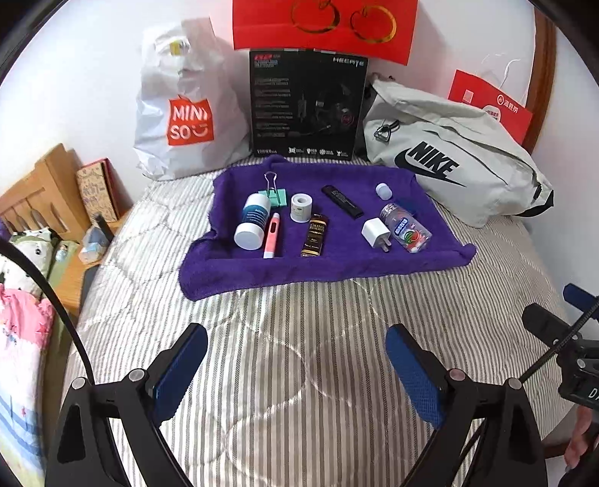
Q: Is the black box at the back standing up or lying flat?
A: Standing upright
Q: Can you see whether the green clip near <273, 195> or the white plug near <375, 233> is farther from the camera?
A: The green clip.
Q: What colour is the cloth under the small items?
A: The cloth is purple.
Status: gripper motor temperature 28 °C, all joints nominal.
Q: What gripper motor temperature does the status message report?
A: The gripper motor temperature is reported as 28 °C.
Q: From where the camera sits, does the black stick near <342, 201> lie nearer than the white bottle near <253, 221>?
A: Nope.
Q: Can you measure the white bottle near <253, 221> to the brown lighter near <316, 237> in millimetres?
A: 82mm.
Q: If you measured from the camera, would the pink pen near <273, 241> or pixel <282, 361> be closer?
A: Pixel <282, 361>.
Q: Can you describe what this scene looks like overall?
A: A striped, quilted mattress has a cloth spread on it with small items on top, including bottles, a charger plug and a binder clip. Behind the cloth are shopping bags, a box and a drawstring bag. Black gripper arms reach in from the bottom and right, and a wooden headboard is visible at the left.
